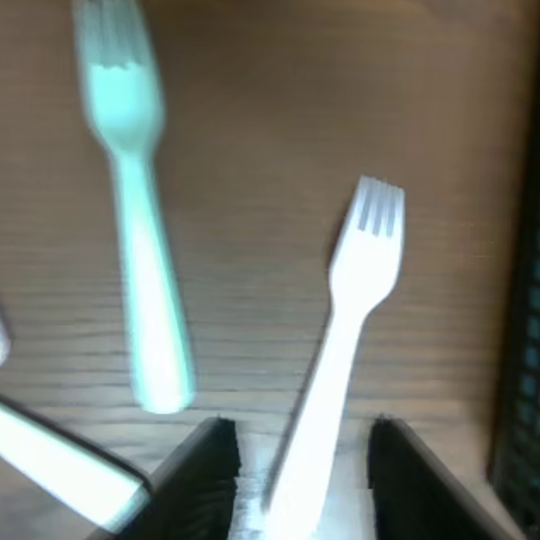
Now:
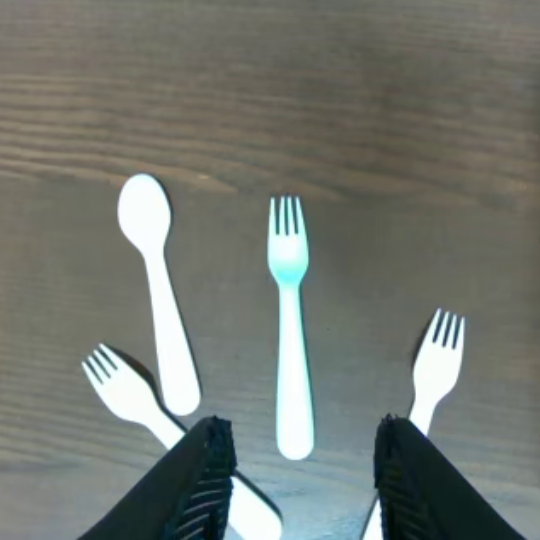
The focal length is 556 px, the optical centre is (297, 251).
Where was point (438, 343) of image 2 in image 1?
[368, 230]
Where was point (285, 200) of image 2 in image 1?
[109, 2]
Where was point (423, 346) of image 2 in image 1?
[345, 236]
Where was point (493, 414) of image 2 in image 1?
[433, 319]
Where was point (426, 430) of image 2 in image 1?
[348, 349]
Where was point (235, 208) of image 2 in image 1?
[20, 17]
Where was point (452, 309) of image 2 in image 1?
[382, 176]
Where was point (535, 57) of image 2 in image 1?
out of view
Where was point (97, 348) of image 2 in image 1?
out of view
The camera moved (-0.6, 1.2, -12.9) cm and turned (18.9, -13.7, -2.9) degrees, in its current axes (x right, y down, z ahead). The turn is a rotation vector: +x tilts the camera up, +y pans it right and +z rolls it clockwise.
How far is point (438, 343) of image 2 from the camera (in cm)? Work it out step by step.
Match in image 1: (368, 230)
Lens distortion: small
With the camera's turn undone = (368, 230) rotated by (-18.9, 13.7, 2.9) degrees = (514, 432)
Parallax in y = 432 - 343 = 89 px
Pixels from centre = 432 - 251 = 181 px
Depth = (focal length * move down - pixels from centre * move ahead) / parallax = (556 * 1.2 - 181 * (-12.9)) / 89 = (667.2 - (-2334.9)) / 89 = 3002.1 / 89 = 33.7 cm
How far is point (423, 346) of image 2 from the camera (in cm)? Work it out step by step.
Match in image 1: (345, 236)
Lens distortion: small
With the camera's turn undone = (345, 236) rotated by (-18.9, 13.7, 2.9) degrees = (488, 436)
Parallax in y = 436 - 346 = 90 px
Pixels from centre = 436 - 251 = 185 px
Depth = (focal length * move down - pixels from centre * move ahead) / parallax = (556 * 1.2 - 185 * (-12.9)) / 90 = (667.2 - (-2386.5)) / 90 = 3053.7 / 90 = 33.9 cm
